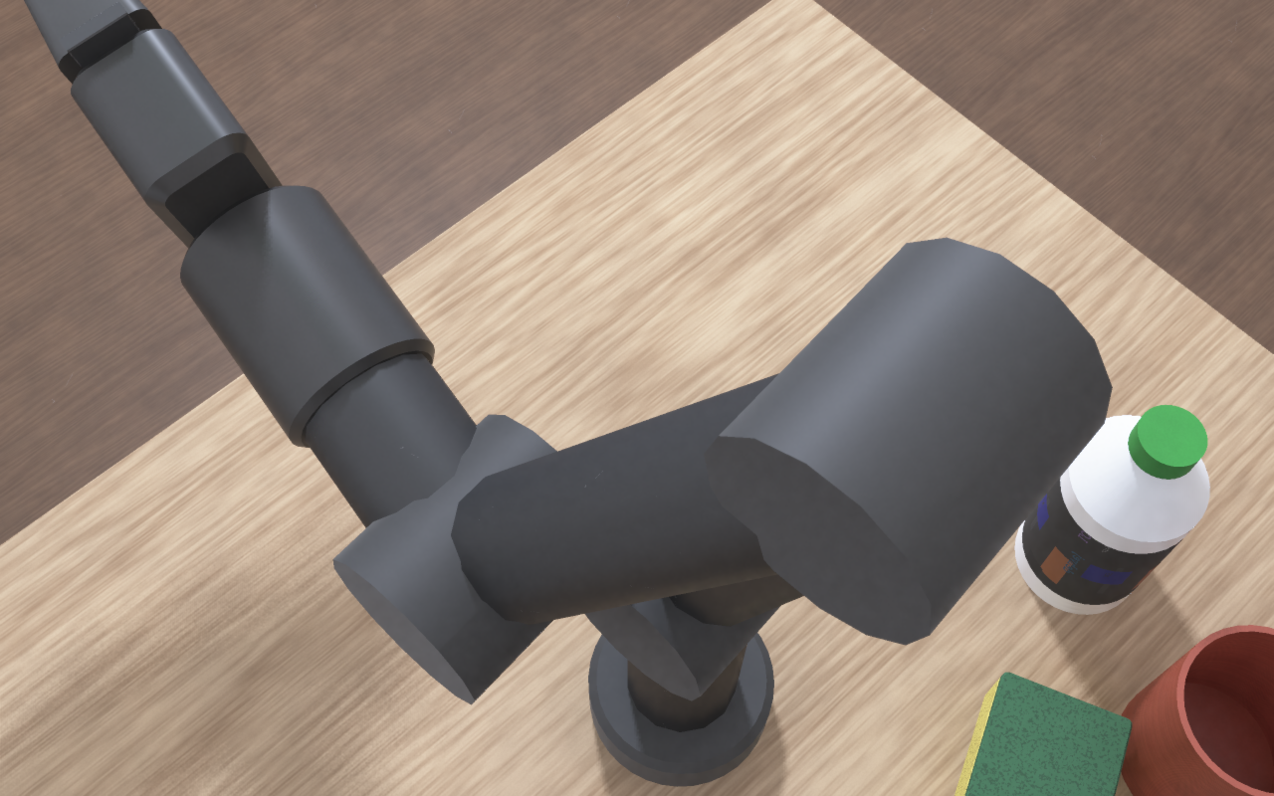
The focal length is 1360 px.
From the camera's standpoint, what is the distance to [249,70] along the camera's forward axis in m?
1.78

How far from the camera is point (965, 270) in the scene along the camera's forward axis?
12.58 inches

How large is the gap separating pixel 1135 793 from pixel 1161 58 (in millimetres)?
1396

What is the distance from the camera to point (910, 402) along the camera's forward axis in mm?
301

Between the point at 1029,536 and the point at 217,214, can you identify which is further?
the point at 1029,536

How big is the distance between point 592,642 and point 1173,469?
29.0cm

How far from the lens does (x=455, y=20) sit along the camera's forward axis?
5.998ft

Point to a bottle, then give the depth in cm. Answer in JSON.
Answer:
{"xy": [1116, 510], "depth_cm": 60.9}

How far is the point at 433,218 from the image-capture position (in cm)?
167.6

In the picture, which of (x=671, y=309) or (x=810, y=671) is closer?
(x=810, y=671)

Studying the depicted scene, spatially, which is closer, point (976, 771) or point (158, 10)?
point (976, 771)

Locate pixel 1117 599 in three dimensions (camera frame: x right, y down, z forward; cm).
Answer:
(24.1, 10.1, 68.3)

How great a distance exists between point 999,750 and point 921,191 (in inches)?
13.73

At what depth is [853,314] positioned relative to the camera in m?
0.33

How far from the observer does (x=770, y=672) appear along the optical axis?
2.133 ft

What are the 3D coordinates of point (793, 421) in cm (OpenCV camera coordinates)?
(3.5, 0.5, 30.4)

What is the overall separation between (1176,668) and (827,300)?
0.930 ft

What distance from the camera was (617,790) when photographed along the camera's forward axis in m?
0.66
